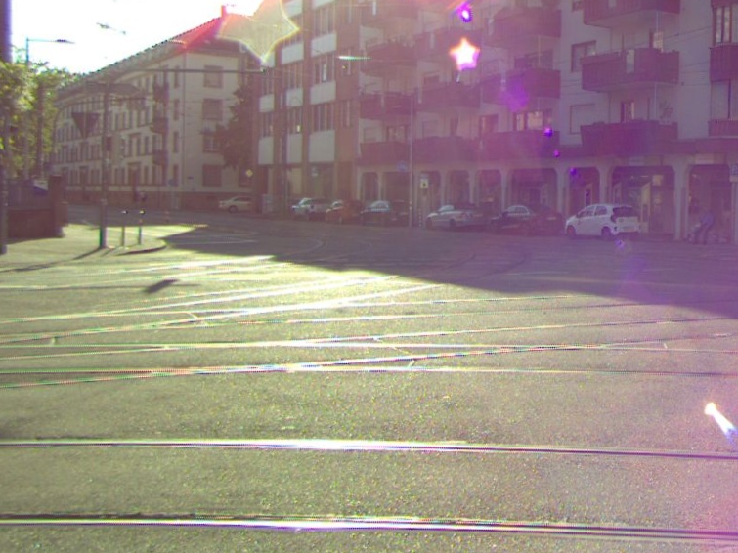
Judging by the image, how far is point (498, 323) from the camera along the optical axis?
10997mm

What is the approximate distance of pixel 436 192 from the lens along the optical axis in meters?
55.1

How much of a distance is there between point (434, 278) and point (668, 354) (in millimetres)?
7626

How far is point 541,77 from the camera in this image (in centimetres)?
4401

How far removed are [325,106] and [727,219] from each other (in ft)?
132

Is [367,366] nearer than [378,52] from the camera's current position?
Yes

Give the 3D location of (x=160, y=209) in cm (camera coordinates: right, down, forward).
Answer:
(-1092, -361, 5652)

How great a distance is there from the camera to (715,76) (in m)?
33.9

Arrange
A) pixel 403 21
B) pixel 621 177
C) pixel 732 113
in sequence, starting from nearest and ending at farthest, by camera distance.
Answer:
pixel 732 113, pixel 621 177, pixel 403 21

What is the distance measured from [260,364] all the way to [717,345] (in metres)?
4.47

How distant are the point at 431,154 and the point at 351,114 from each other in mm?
11293

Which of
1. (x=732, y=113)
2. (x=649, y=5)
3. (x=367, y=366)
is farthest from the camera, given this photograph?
(x=649, y=5)

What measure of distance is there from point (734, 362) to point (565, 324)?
8.79ft

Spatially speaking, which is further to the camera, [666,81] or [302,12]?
[302,12]

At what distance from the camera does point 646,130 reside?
36770mm

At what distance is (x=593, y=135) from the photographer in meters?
39.9

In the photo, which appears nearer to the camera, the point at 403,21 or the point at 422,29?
the point at 422,29

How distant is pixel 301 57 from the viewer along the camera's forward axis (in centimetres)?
7278

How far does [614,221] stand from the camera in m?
37.8

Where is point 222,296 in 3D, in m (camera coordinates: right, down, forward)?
(-1.90, 0.24, 14.02)

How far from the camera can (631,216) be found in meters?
38.2

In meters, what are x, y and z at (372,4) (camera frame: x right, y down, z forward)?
(0.24, -15.54, 57.87)

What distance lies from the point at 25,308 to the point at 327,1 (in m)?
59.2
